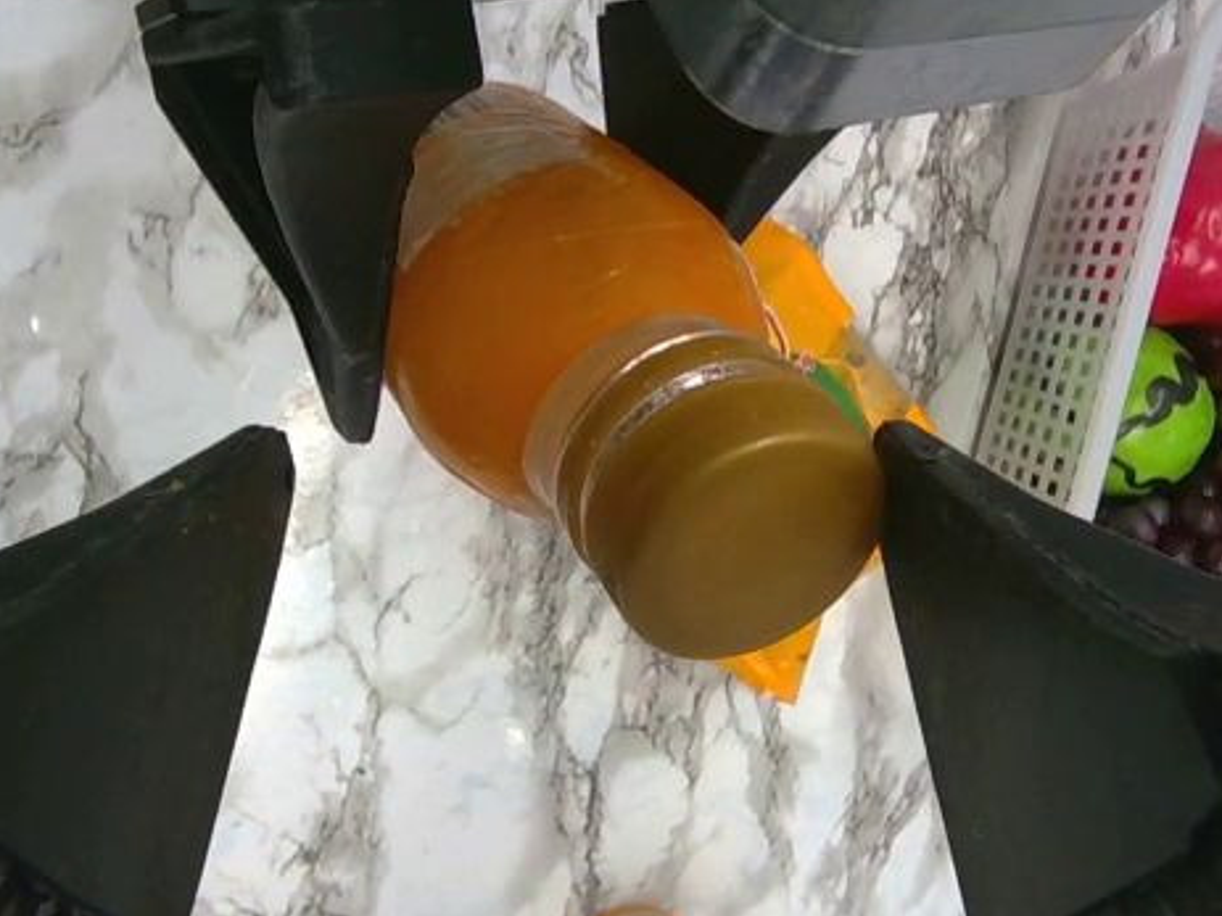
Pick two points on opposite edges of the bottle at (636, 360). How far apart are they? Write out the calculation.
True span ≈ 5.5 cm
Opposite edges: (511, 505), (736, 246)
Span in the image = √((736 - 511)² + (505 - 246)²) = 343 px
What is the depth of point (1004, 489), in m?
0.112
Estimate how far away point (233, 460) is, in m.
0.130
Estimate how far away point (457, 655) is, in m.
0.429
